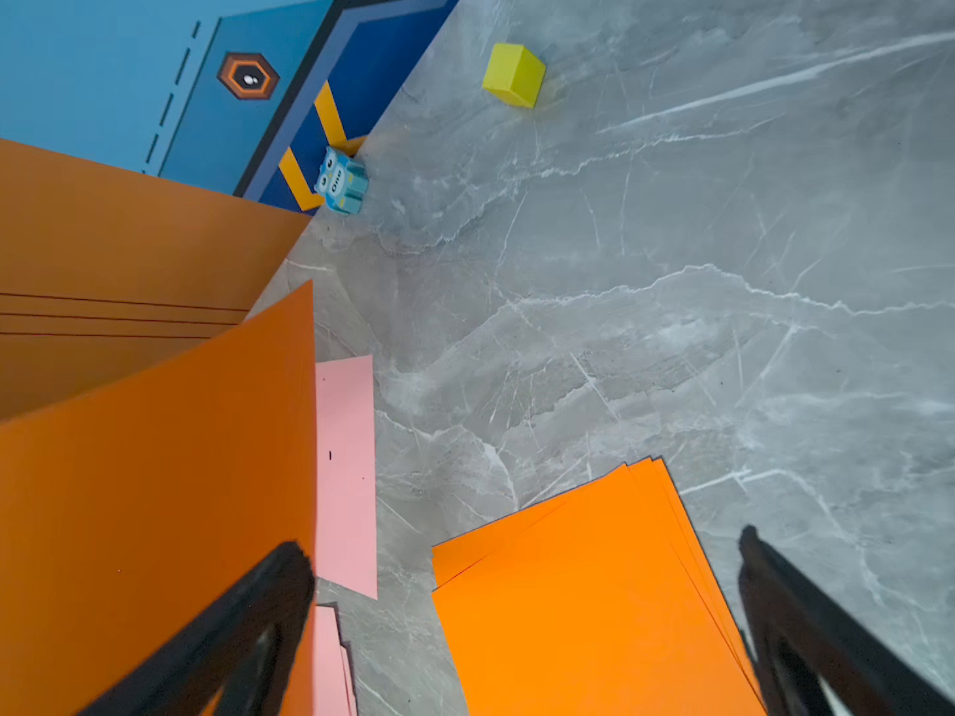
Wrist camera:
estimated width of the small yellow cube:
4.0 centimeters
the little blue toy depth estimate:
45.5 centimeters
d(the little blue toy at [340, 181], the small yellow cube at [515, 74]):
23.8 centimeters
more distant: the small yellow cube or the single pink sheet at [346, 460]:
The single pink sheet
